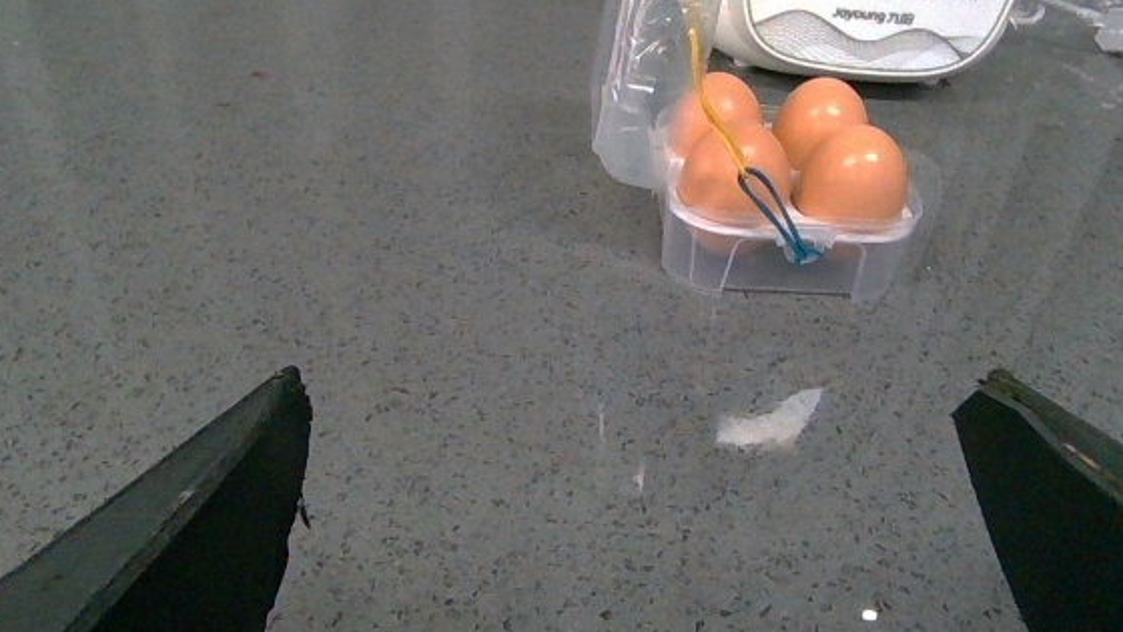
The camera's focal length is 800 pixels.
Does a 0.06 m opening suffice to grasp the egg at x=855, y=169 across its width? Yes or no?
=> Yes
